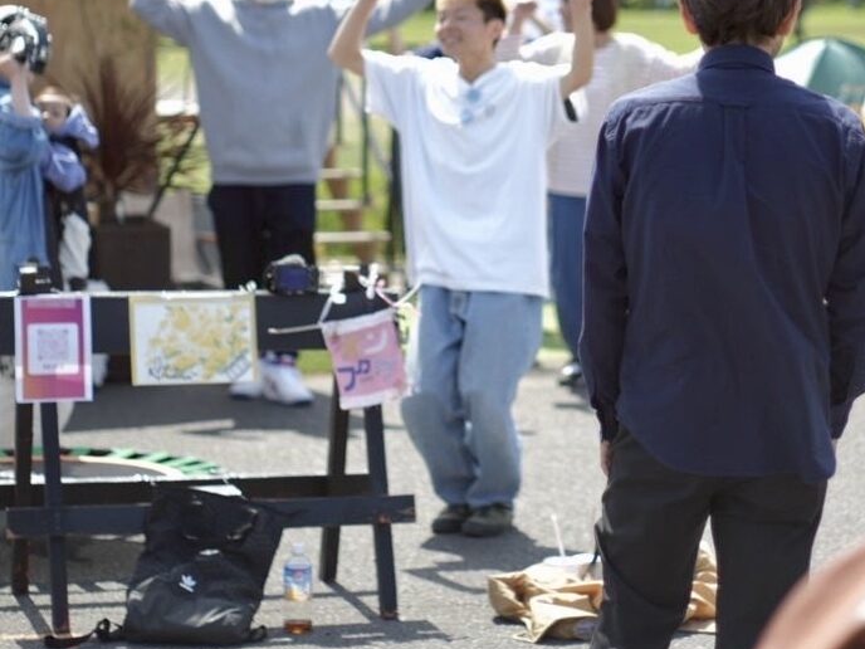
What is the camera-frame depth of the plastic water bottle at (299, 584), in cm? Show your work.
Edge pixels: (297, 544), (297, 635)
Real span parallel to the image plane ≈ 27.7 cm
Span in pixels = 635 - 544 = 91 px
Focal length ≈ 2150 px
Depth = focal length · real span / span in pixels = 2150 · 27.7 / 91 = 654.5 cm
